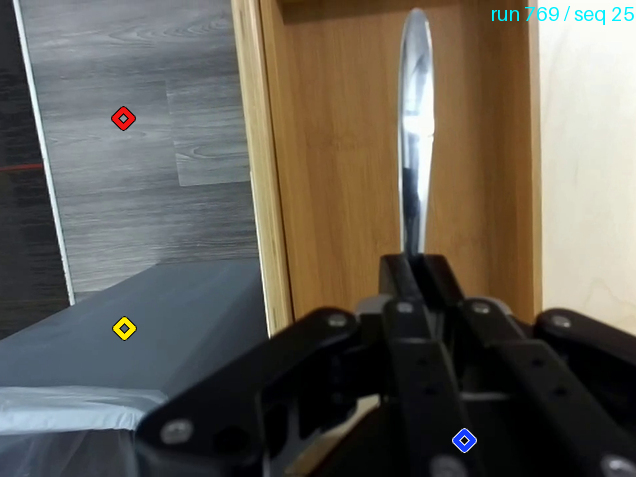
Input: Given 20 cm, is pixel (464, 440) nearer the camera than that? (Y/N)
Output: Y
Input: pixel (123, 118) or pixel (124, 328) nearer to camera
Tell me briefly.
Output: Pixel (124, 328), I think.
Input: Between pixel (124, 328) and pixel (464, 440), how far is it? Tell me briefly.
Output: Roughly 67.7 cm in a straight line.
